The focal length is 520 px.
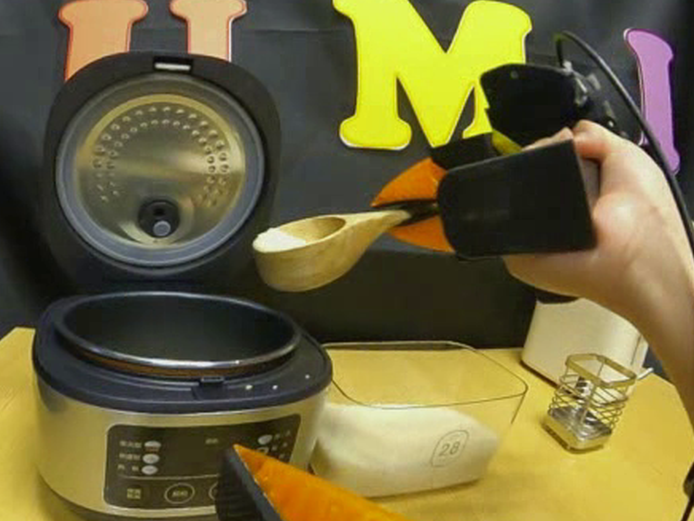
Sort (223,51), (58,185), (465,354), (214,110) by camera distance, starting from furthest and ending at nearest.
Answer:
(465,354)
(223,51)
(214,110)
(58,185)

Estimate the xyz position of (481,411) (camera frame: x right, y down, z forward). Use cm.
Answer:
(18.5, 20.0, 59.3)

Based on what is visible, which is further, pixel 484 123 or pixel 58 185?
pixel 484 123

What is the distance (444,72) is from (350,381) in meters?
0.521

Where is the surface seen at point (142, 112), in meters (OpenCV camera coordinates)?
(-0.162, -0.142, 0.378)

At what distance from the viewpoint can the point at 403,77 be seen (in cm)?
73.4

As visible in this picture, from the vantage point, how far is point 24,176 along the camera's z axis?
664 mm

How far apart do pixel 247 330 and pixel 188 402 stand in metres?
0.152

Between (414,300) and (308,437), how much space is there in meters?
0.524

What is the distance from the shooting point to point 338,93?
734mm

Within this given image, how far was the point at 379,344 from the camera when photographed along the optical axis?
2.692 ft

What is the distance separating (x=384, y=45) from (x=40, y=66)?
559mm

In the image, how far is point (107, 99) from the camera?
0.354m

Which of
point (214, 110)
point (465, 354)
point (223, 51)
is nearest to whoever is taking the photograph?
point (214, 110)

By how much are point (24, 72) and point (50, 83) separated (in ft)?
0.179

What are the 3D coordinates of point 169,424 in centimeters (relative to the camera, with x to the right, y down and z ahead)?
(-8.7, 10.0, 24.3)

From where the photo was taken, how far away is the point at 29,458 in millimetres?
325

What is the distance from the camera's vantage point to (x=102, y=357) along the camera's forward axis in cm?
26.6

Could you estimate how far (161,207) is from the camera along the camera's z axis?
426 mm

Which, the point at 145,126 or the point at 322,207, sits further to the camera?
the point at 322,207

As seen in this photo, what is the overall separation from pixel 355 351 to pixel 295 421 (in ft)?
1.655

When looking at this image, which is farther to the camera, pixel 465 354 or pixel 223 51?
pixel 465 354

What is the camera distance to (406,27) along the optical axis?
0.720 m
